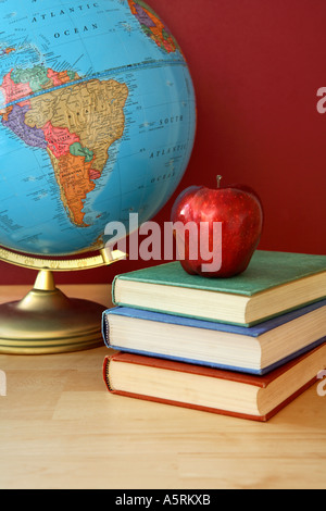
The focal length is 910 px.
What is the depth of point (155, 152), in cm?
86.6
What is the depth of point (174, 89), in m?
0.877
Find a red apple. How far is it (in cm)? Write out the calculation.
Pixel: (230, 232)
Edges: (203, 275), (232, 185)
Apparent span = sqrt((232 - 203)**2 + (275 - 185)**2) = 95 px
Real span ~ 8.0 cm
Distance from the camera = focal length * real span / apparent span = 910 * 8.0 / 95 = 76.6 cm
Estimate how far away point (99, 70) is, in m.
0.818
